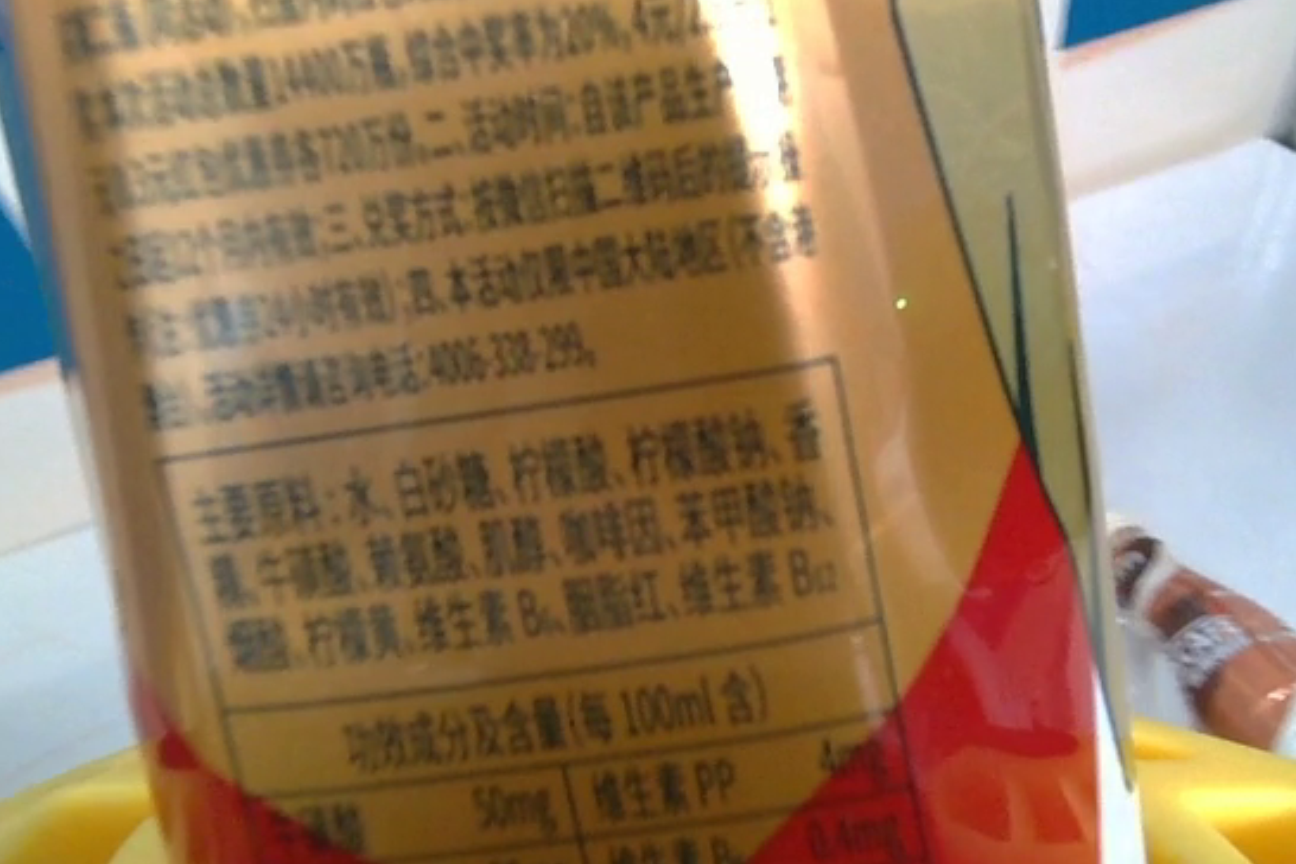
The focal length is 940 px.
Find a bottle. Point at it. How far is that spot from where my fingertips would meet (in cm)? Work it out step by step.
Where the fingertips would meet: at (714, 744), depth ≈ 9.4 cm
Bottle: at (547, 219), depth ≈ 5.0 cm
Ahead = object depth - fingertip depth = 5.0 - 9.4 = -4.4 cm
Right of the fingertips ≈ -1.0 cm
Down from the fingertips ≈ -4.4 cm
Straight-line distance = sqrt(ahead^2 + right^2 + down^2) = sqrt((-4.4)^2 + (-1.0)^2 + (-4.4)^2) = 6.3 cm
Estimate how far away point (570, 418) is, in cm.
5.0
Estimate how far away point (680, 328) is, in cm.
5.0
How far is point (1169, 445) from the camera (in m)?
0.56
